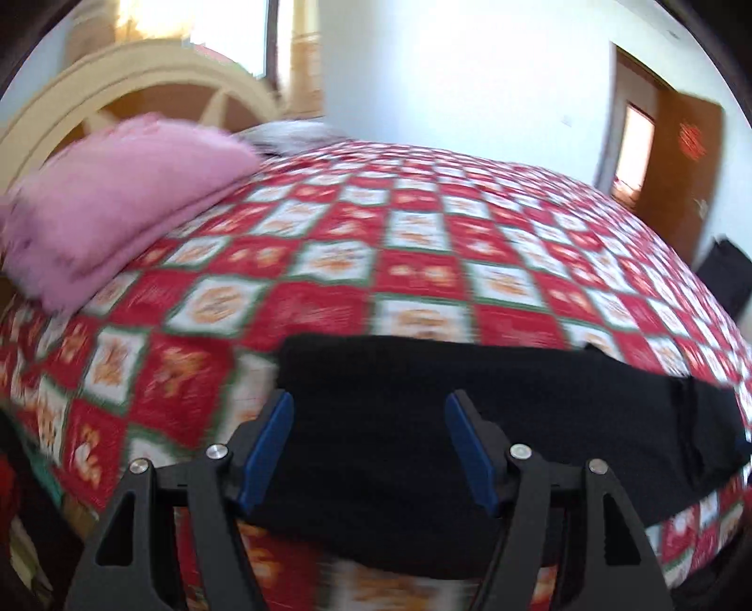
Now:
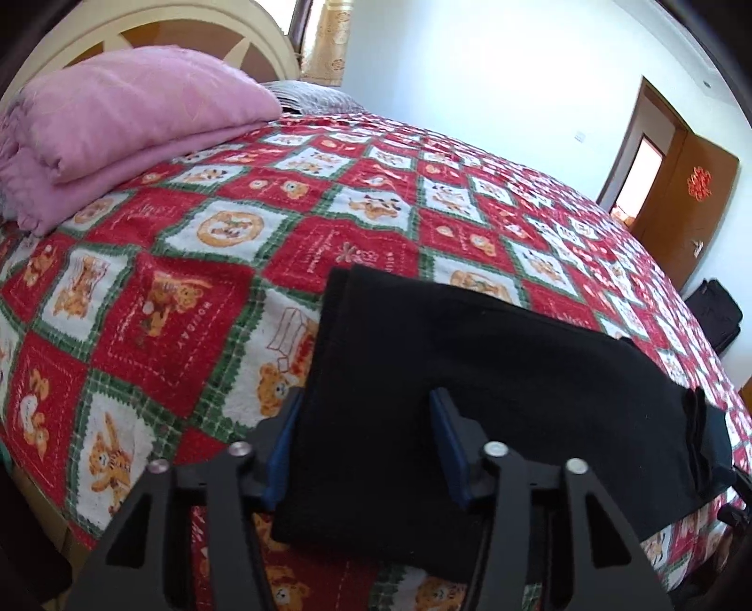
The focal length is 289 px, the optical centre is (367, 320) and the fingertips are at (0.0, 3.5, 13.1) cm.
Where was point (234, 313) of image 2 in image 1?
[224, 375]
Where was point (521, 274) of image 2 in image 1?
[475, 298]
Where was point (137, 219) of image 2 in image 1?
[145, 302]
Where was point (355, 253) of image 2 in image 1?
[313, 311]
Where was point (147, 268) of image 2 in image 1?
[159, 345]
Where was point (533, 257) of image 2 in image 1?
[495, 275]
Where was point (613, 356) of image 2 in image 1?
[571, 369]
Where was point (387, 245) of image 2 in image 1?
[341, 299]
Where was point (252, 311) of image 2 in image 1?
[236, 373]
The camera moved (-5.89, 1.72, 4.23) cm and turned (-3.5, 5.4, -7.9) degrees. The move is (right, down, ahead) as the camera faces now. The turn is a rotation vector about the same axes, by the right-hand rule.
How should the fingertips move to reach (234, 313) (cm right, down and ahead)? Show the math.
In image 1: (224, 375)
Lens distortion: too large to triangulate
Depth by eye ≈ 14.1 cm
Right of the camera ≈ -7.0 cm
Down from the camera ≈ -0.4 cm
Offset = (right, down, depth) - fingertips = (-7.0, -0.4, 14.1) - (0.0, 3.5, 13.1) = (-7.0, -3.9, 1.0) cm
Between the fingers? no
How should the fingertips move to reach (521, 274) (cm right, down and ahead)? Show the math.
In image 1: (475, 298)
Lens distortion: too large to triangulate
Depth by eye ≈ 23.8 cm
Right of the camera ≈ 14.4 cm
Down from the camera ≈ -4.3 cm
Offset = (right, down, depth) - fingertips = (14.4, -4.3, 23.8) - (0.0, 3.5, 13.1) = (14.4, -7.8, 10.7) cm
Between the fingers? no
